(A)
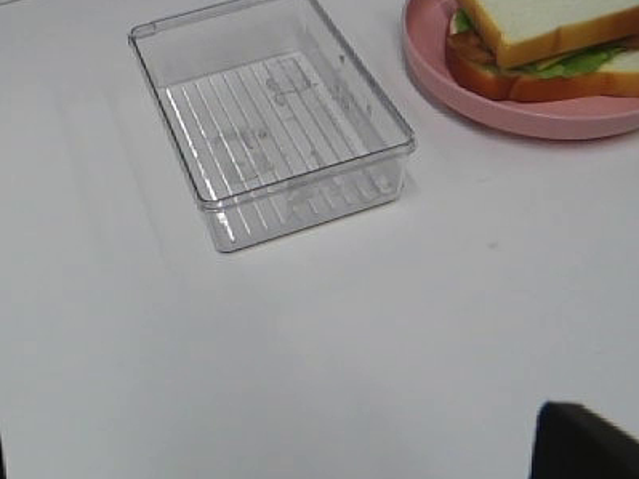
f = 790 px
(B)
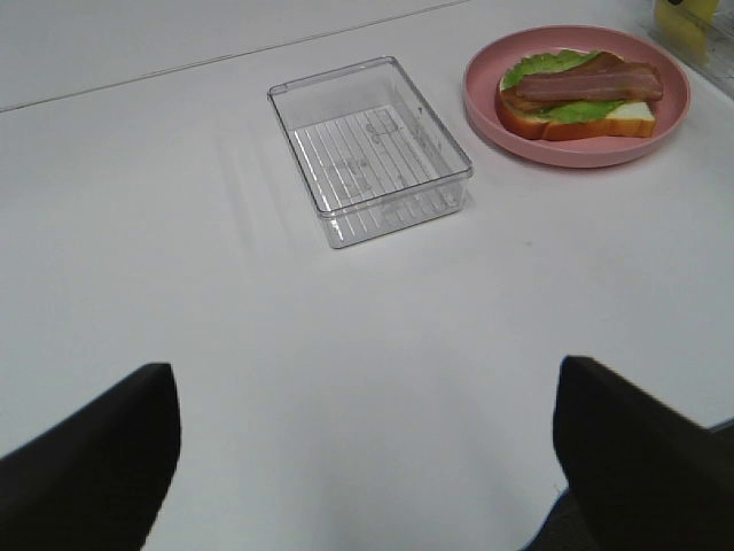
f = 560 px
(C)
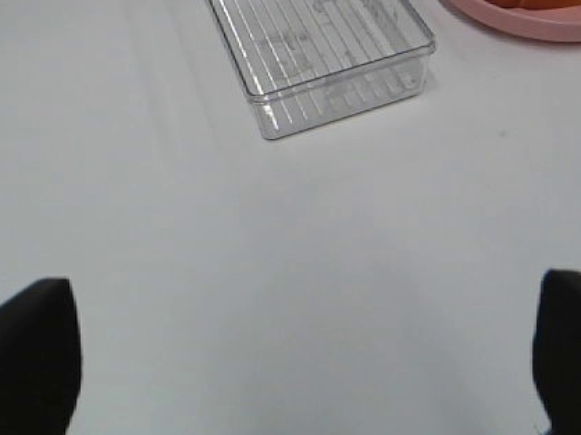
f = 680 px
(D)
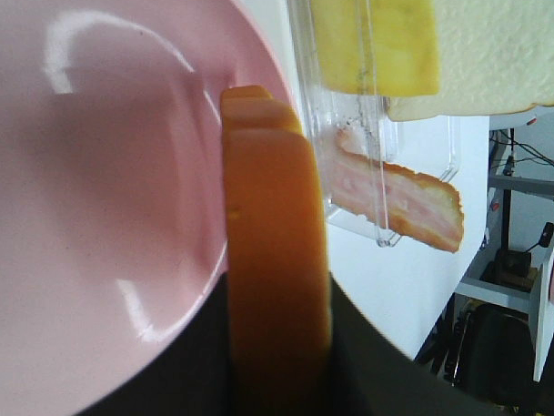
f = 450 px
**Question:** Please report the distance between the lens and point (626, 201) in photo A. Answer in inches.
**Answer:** The camera is 19.4 in from point (626, 201) in photo A.

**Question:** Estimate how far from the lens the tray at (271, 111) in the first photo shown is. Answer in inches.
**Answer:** The tray at (271, 111) in the first photo shown sits about 21.9 in away.

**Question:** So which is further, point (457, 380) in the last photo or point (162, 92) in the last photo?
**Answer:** The more distant is point (457, 380) in the last photo.

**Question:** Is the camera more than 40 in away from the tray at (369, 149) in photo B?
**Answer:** No.

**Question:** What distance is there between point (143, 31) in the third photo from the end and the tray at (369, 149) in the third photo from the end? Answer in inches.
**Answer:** Looks like 15.3 in.

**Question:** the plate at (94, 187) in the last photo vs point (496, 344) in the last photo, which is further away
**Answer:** The more distant is point (496, 344) in the last photo.

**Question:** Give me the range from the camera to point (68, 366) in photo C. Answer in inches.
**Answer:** Estimated at 4.7 in.

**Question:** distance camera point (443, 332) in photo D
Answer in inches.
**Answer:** 100.3 in.

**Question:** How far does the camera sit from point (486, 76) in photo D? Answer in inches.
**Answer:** 11.9 in.

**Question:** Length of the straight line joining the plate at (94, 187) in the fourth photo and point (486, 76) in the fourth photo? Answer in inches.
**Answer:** It comes to 10.2 in.

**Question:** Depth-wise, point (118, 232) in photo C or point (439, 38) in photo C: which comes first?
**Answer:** Looks like point (118, 232) in photo C.

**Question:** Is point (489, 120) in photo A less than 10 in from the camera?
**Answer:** No.

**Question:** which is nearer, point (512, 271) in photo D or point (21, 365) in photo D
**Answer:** Point (21, 365) in photo D is nearer.

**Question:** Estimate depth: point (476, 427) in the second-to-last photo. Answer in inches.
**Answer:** Roughly 13.9 in from the viewpoint.

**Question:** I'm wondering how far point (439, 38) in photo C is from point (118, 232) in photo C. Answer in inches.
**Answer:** Looks like 10.9 in.

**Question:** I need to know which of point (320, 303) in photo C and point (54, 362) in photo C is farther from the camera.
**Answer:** Point (320, 303) in photo C.

